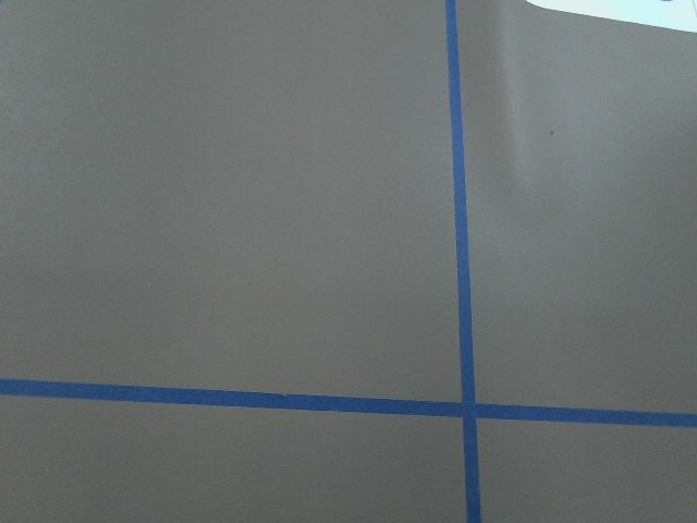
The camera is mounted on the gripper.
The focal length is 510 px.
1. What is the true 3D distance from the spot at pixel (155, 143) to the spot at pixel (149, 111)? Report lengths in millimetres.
~29 millimeters.
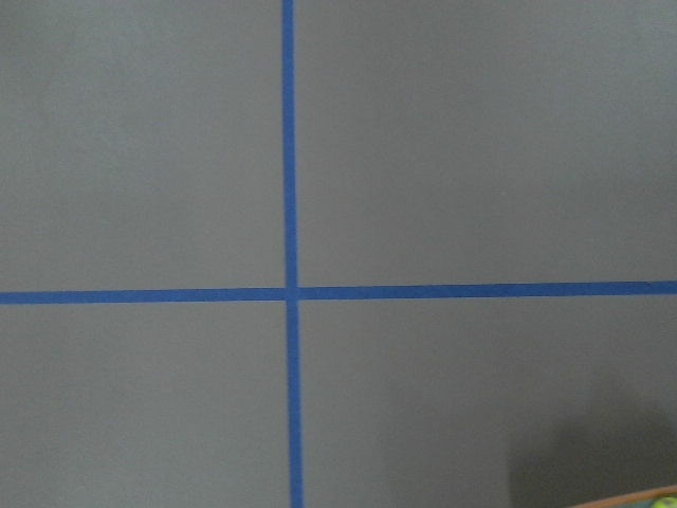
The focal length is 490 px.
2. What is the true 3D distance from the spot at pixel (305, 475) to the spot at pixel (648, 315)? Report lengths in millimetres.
~280 millimeters.
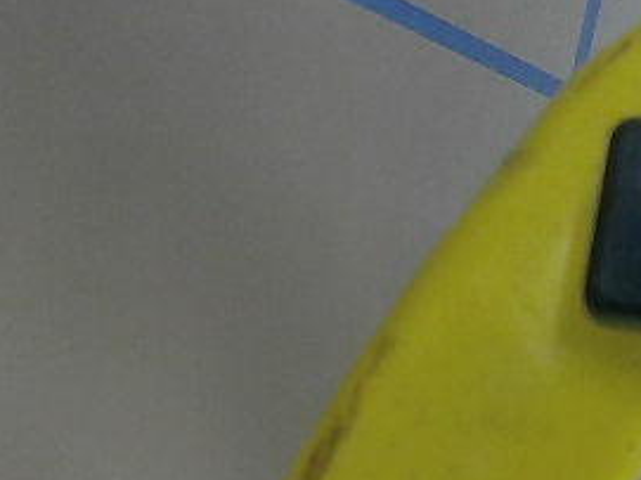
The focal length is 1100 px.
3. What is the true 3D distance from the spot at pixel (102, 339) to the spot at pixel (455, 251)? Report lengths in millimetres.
~267 millimeters.
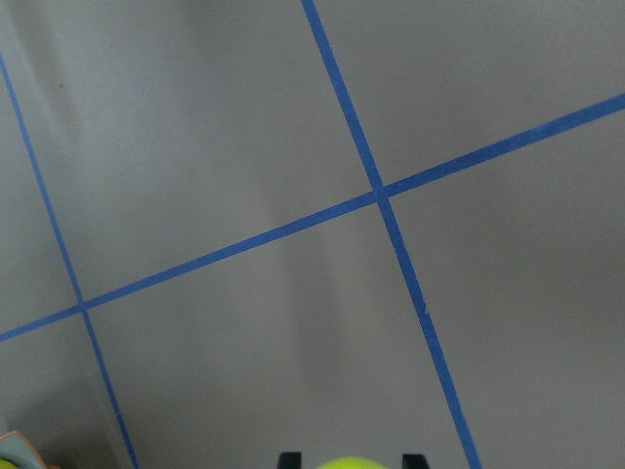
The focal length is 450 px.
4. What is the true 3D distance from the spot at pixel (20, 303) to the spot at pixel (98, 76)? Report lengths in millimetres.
~328 millimeters.
